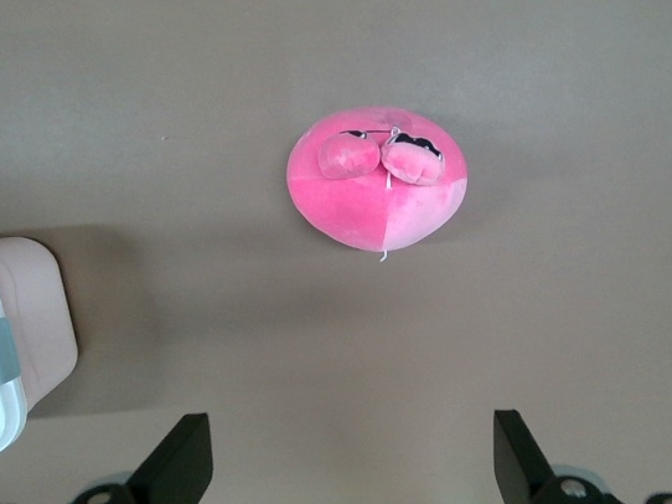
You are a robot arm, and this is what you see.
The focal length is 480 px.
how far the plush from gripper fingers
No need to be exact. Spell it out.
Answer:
Two hundred ninety-two millimetres.
